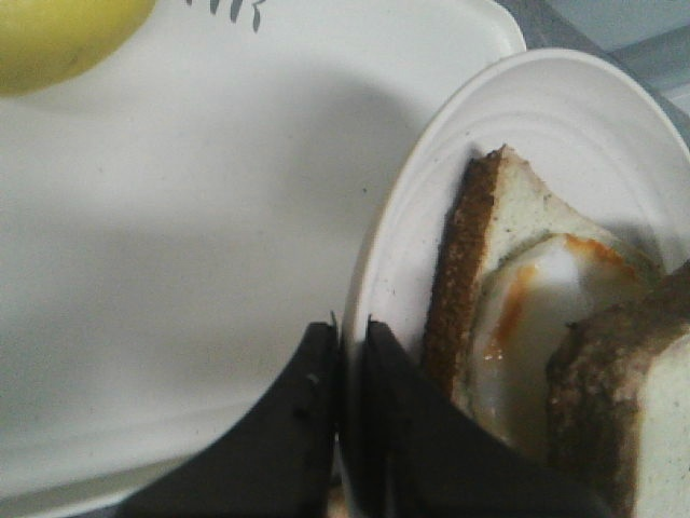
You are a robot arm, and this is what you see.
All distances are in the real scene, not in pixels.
Give me the direct distance from the point at 468,401 to the point at 512,60.
About 9.7 cm.
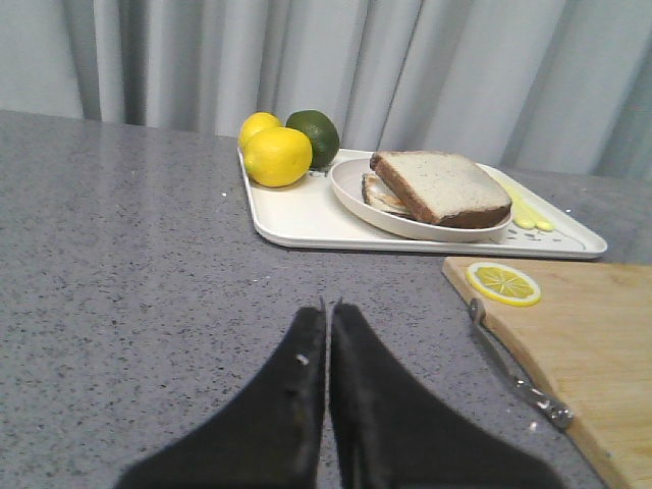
Give me the direct distance from the point at 344,330 to the point at 93,371.
About 22.2 cm.
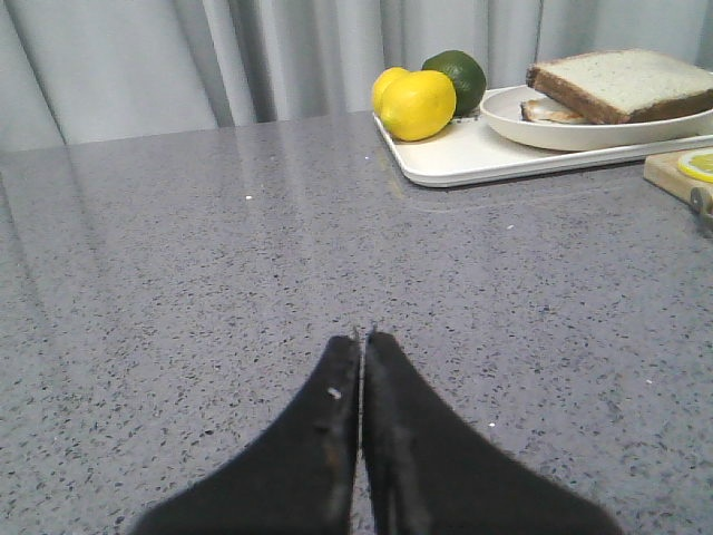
Give me the direct distance from the point at 513,273 to the point at 240,309.
About 14.6 cm.
